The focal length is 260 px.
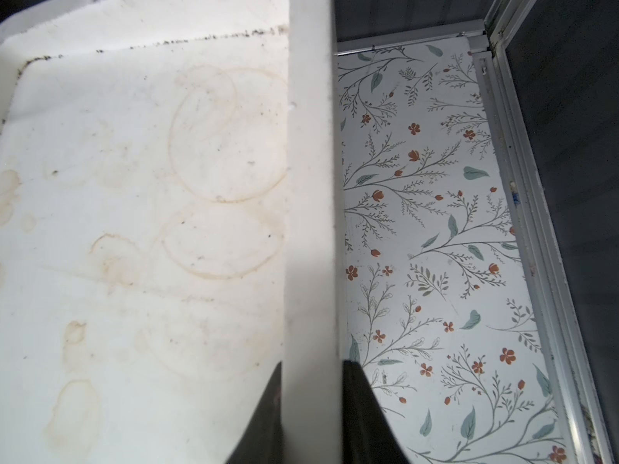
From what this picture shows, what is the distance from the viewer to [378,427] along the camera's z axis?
6.5 cm

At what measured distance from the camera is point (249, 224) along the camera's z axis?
0.365 feet

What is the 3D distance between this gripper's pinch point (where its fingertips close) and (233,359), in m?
0.036

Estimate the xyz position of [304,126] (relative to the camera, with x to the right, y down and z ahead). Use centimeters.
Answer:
(-0.1, -3.1, 8.1)

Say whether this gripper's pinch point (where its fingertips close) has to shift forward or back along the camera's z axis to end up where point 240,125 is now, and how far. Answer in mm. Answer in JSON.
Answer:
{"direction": "forward", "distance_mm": 24}

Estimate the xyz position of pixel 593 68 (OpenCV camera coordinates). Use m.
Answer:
(0.320, -0.171, 0.272)

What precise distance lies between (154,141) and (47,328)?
9.1cm

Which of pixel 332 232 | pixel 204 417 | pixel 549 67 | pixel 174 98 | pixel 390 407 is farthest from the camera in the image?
pixel 549 67

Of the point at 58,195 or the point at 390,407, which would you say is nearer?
the point at 58,195

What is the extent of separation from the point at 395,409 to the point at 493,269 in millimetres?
199

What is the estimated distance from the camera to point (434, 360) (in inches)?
12.01

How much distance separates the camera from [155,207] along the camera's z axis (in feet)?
0.399

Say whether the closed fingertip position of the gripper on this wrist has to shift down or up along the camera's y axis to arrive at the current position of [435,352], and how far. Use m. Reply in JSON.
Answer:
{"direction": "down", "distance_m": 0.085}

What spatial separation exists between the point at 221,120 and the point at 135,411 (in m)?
0.119

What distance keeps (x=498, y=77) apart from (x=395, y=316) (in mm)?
391

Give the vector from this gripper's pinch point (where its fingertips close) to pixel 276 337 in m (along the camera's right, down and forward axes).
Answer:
(-0.018, -0.011, 0.007)

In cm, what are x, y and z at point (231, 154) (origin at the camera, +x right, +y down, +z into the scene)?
(-3.4, -3.2, 11.8)

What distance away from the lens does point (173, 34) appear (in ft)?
0.438

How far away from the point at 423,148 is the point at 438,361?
0.263m

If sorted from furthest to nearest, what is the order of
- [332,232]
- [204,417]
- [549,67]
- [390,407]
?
1. [549,67]
2. [390,407]
3. [204,417]
4. [332,232]

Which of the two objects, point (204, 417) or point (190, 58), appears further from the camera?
point (190, 58)

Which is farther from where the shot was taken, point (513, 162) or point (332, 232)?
point (513, 162)

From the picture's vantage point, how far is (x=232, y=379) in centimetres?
10.3

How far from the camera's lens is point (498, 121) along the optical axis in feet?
1.233

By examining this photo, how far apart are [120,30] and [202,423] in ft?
0.575

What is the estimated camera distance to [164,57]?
13.5 cm

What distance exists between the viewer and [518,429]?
27.8 cm
